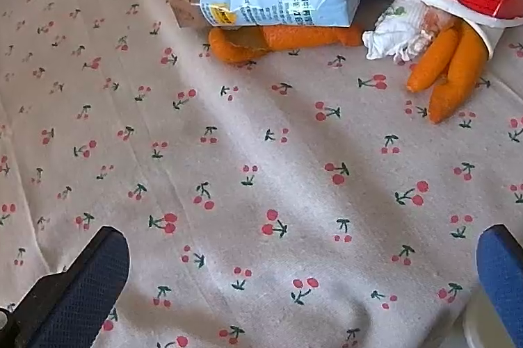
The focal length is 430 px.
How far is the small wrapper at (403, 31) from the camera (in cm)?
26.4
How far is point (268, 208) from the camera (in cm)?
22.9
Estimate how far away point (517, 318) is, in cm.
8.1
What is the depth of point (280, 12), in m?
0.241
